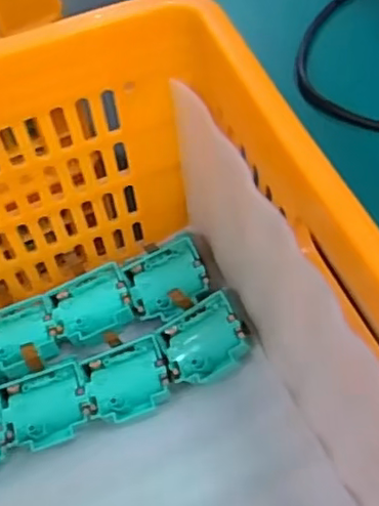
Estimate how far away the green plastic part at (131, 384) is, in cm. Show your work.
Edge pixels: (86, 396), (167, 368)
Actual size ≈ 7.5 cm
Apparent size = sqrt((167 - 86)^2 + (396 - 368)^2) = 86 px
Focal length ≈ 650 px
Distance from the camera = focal length * actual size / apparent size = 650 * 7.5 / 86 = 56.7 cm
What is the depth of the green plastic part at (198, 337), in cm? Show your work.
Edge pixels: (167, 368), (242, 319)
Actual size ≈ 8.1 cm
Apparent size = sqrt((242 - 167)^2 + (368 - 319)^2) = 90 px
Distance from the camera = focal length * actual size / apparent size = 650 * 8.1 / 90 = 58.5 cm
